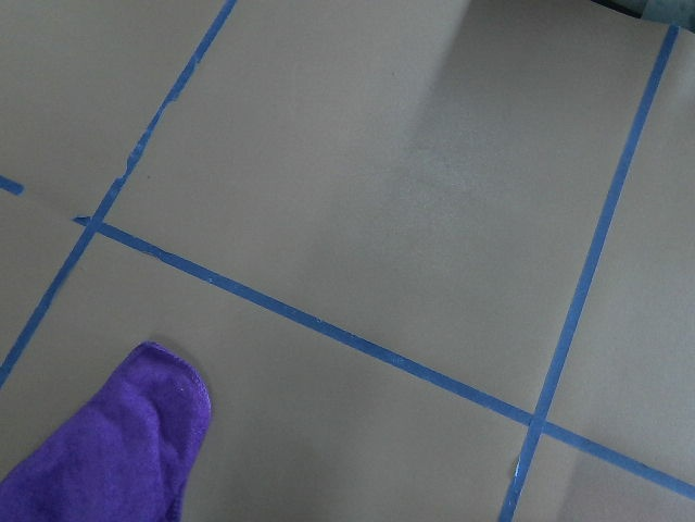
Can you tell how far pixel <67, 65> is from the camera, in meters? 0.468 m
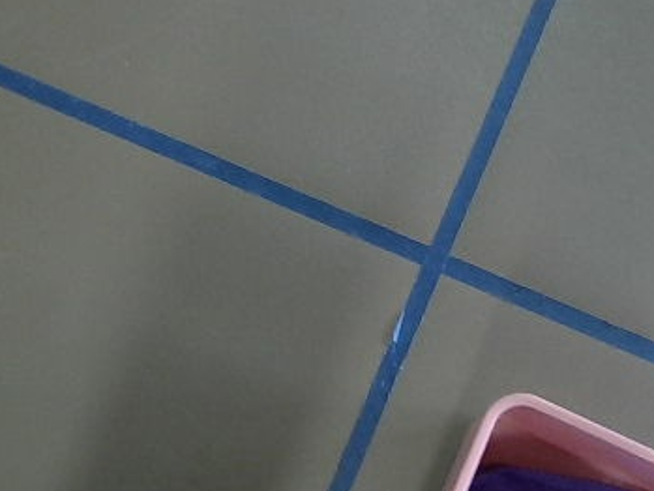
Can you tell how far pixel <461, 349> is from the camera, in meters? 0.412 m
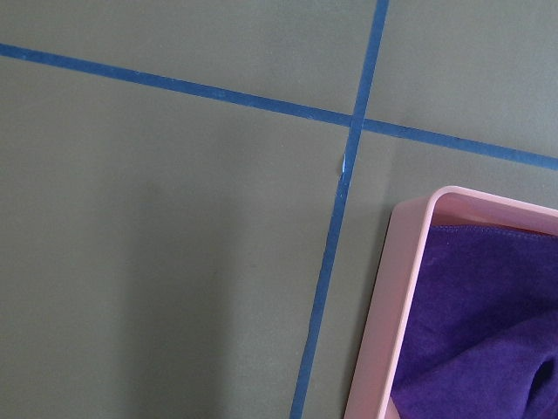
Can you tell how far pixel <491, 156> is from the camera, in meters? 0.350 m
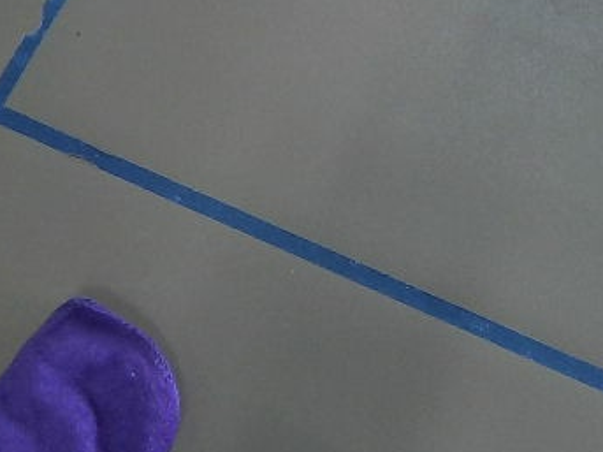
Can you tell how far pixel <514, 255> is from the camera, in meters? 0.411 m
